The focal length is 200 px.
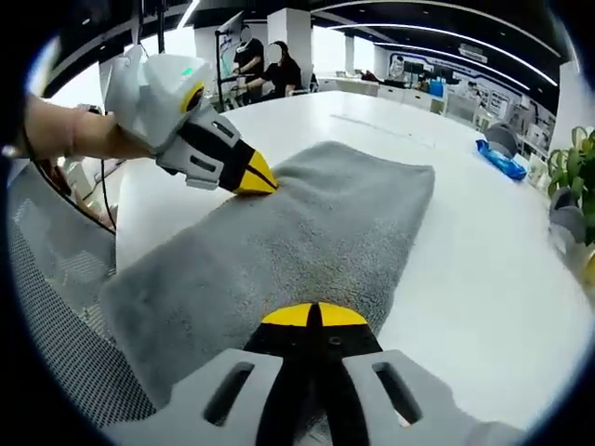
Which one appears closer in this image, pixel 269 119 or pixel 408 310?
pixel 408 310

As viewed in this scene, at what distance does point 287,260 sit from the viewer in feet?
0.444

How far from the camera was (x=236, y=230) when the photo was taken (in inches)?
6.11

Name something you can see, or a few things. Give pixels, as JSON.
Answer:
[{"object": "mesh chair", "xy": [56, 307]}]

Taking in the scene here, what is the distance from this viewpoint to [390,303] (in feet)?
0.386

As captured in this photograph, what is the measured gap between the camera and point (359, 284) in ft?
0.403

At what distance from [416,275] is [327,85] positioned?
3420mm

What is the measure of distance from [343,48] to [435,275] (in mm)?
6194

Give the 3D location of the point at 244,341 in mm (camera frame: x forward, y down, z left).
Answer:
(97, 76, 39)

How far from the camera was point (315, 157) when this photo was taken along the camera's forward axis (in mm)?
255

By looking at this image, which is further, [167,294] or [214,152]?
[214,152]

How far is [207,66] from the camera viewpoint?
0.312 feet

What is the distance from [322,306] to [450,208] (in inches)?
8.02

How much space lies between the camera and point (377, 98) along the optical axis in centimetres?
86.0

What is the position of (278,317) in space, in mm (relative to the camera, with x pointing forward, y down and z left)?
(87, 50, 15)

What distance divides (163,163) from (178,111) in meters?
0.053

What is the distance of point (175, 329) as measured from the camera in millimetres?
94

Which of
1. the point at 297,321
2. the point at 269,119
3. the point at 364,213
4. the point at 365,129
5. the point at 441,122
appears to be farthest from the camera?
the point at 441,122
